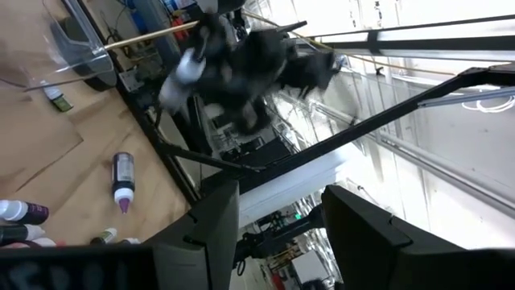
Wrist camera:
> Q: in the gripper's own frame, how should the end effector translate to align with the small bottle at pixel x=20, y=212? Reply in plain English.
Approximately 23.0 centimetres to the left and 8.1 centimetres down.
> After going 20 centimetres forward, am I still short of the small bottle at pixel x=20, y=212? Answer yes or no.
No
